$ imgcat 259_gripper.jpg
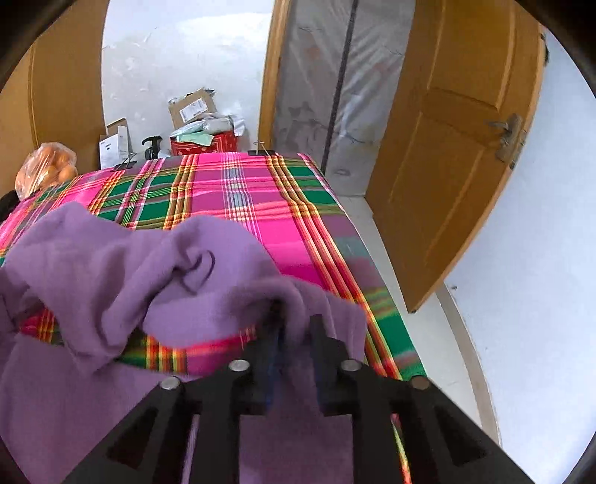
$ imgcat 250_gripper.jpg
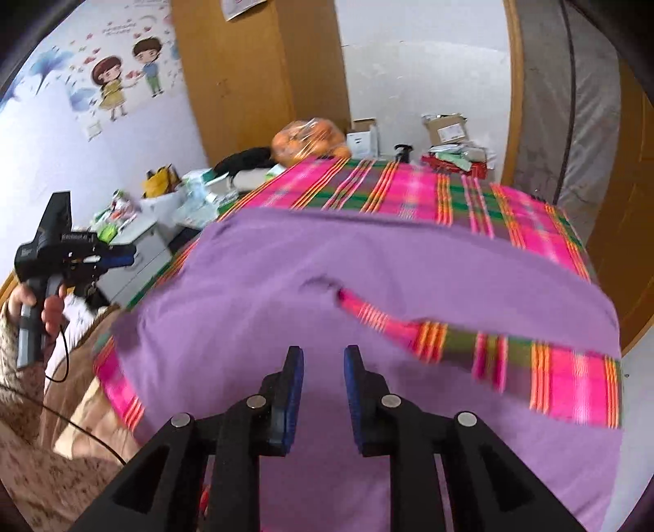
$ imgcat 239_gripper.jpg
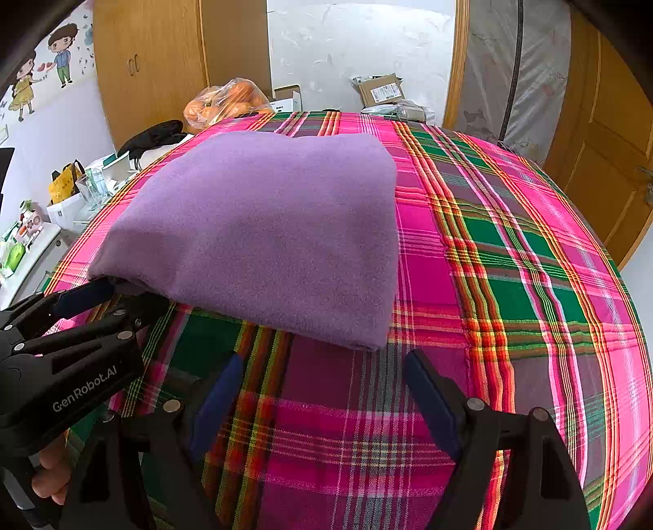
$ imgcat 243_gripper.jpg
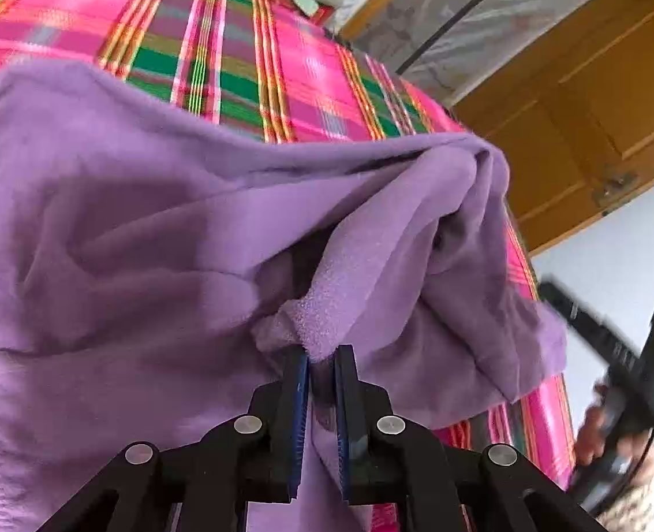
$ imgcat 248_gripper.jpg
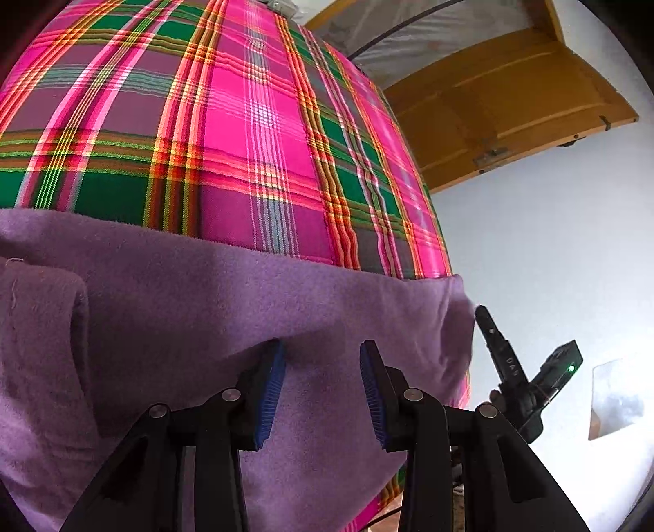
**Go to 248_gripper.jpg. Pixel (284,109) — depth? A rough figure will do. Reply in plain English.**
Somewhere near 7 inches.

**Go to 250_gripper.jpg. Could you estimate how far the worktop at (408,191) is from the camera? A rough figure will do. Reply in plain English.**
Roughly 18 inches from the viewpoint.

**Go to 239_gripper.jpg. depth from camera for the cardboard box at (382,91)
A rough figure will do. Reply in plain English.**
I'd say 34 inches.

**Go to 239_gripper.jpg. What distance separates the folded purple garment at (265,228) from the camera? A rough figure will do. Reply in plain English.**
Close to 5 inches.

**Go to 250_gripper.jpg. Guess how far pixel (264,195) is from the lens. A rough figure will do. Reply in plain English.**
Roughly 21 inches.

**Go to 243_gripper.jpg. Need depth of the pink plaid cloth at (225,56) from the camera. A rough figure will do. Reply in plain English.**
Around 11 inches.

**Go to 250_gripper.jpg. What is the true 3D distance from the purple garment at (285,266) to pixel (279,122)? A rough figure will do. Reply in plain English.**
About 39 inches, straight-line.

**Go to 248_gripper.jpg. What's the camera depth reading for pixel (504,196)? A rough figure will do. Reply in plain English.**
I'd estimate 39 inches.

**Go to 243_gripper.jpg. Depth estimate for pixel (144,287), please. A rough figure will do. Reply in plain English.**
Pixel (144,287) sits about 5 inches away.

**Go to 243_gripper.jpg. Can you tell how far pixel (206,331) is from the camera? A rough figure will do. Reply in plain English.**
I'd say 5 inches.

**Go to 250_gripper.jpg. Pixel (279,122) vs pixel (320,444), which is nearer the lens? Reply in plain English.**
Pixel (320,444) sits closer.

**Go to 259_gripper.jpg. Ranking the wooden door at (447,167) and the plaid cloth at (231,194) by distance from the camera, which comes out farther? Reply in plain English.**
the wooden door

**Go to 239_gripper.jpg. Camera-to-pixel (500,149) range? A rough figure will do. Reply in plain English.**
About 15 inches from the camera.

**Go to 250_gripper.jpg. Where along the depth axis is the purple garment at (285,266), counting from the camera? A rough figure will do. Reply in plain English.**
13 inches, roughly.

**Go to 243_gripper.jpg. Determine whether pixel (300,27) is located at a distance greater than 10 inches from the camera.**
Yes.

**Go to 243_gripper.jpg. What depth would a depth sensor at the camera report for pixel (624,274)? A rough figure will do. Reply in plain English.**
It's about 39 inches away.

